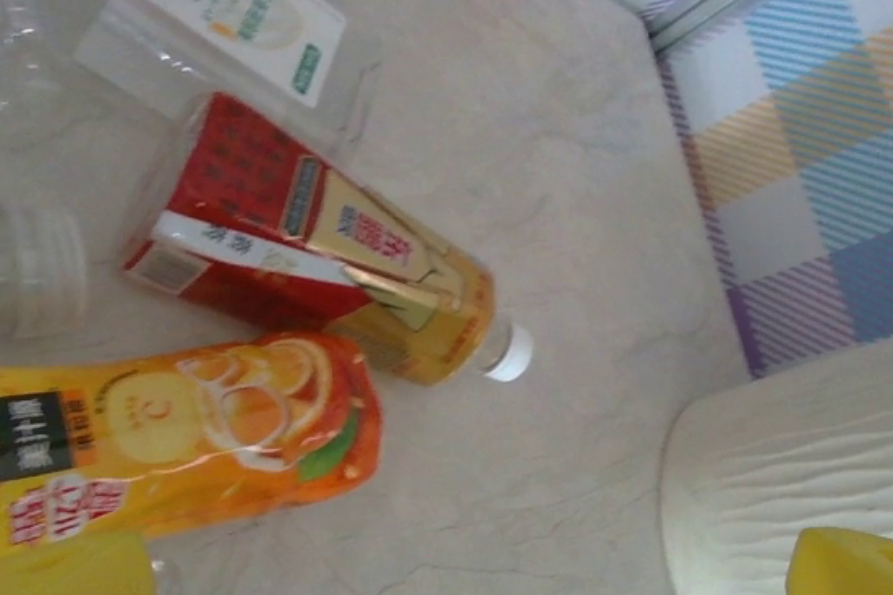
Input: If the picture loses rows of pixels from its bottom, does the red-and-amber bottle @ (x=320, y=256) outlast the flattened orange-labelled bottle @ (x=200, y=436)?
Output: yes
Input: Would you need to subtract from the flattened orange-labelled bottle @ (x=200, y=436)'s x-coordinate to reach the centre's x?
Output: no
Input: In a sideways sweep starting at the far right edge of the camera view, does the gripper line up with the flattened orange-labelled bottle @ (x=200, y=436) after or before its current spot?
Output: after
